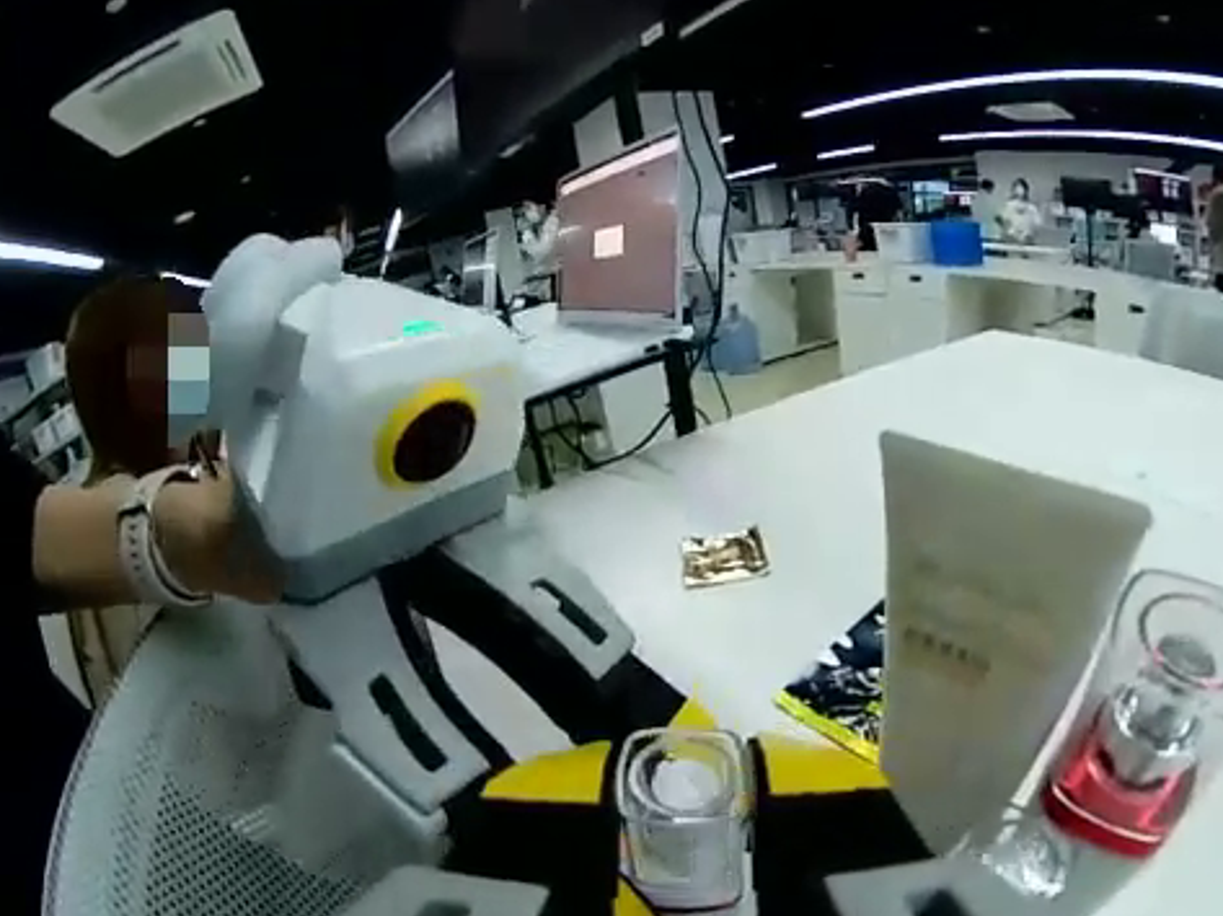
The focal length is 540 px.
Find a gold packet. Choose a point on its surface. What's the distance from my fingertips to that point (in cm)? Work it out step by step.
Where the fingertips would meet: at (733, 720), depth: about 12.8 cm
Gold packet: at (735, 555), depth: about 41.6 cm
Ahead = object depth - fingertip depth = 41.6 - 12.8 = 28.8 cm
Right of the fingertips: about 2.5 cm
Down from the fingertips: about -1.2 cm
Straight-line distance = sqrt(ahead^2 + right^2 + down^2) = sqrt(28.8^2 + 2.5^2 + (-1.2)^2) = 28.9 cm
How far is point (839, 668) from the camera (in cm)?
29.0
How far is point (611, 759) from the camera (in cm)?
9.9
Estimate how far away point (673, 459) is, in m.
0.61
